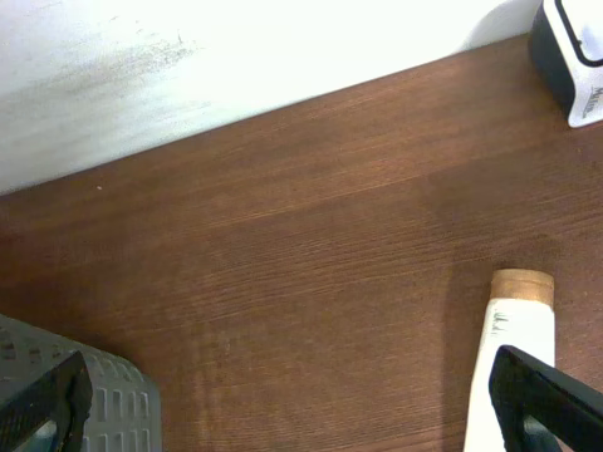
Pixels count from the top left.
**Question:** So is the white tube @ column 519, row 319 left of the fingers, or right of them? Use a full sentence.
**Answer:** The side of the gripper that the white tube @ column 519, row 319 is on is the right.

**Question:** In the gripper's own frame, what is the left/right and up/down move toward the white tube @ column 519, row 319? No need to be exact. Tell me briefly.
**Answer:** Move the gripper 19 centimetres right and 14 centimetres down.

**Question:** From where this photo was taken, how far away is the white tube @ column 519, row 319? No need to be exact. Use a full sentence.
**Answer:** The camera is separated from the white tube @ column 519, row 319 by 33 centimetres.

